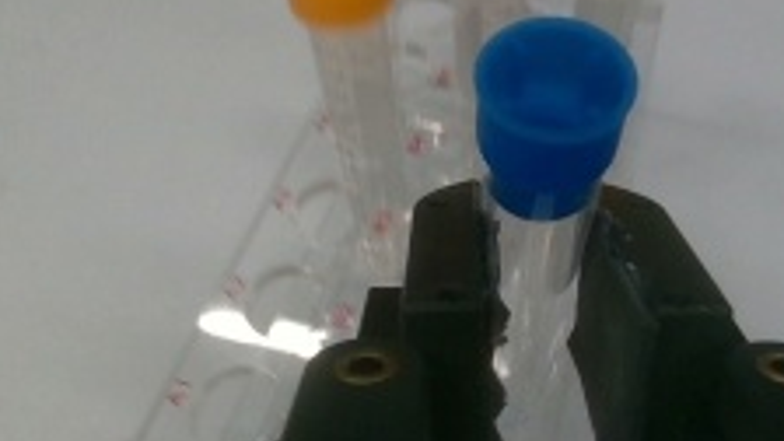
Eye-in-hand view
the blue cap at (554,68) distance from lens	6.4 cm
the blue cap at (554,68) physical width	1.2 cm
